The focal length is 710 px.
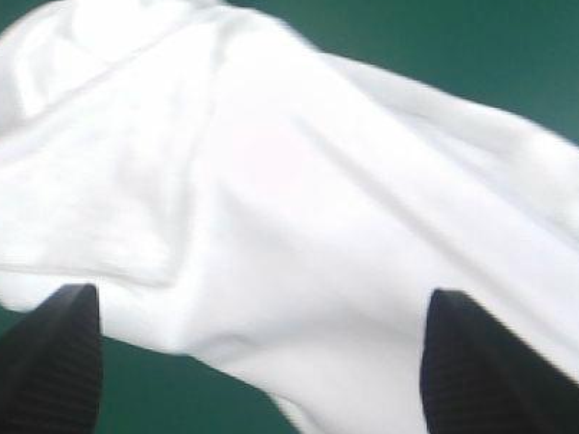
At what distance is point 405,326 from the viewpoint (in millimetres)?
256

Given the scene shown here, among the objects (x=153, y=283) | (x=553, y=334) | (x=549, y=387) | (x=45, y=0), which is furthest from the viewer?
(x=45, y=0)

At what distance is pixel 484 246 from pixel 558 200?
0.090 ft

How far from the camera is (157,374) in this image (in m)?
0.304

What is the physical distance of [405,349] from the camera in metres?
0.256

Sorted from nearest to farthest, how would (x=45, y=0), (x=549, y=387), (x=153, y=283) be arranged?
(x=549, y=387) → (x=153, y=283) → (x=45, y=0)

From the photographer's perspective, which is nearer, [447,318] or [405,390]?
[447,318]

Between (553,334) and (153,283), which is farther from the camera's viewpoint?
(153,283)

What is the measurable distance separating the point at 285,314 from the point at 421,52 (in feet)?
0.361

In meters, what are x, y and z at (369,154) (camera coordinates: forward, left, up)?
(0.260, -0.029, 0.023)

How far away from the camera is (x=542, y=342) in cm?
23.7

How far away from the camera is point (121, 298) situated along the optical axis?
279 millimetres

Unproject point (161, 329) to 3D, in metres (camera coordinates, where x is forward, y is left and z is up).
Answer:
(0.278, 0.050, -0.043)

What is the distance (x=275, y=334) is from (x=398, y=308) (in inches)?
1.96

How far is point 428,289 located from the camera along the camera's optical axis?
25.2 cm

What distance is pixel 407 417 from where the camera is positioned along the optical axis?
0.838ft

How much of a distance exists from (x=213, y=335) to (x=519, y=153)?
0.132 meters

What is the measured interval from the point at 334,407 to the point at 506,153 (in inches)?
4.31

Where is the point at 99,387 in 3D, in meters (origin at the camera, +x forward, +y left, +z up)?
(0.123, 0.032, -0.029)

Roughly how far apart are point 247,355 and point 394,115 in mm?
108

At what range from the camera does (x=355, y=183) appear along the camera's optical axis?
0.858 ft

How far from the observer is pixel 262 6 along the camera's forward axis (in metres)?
0.287

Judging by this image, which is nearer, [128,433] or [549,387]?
[549,387]
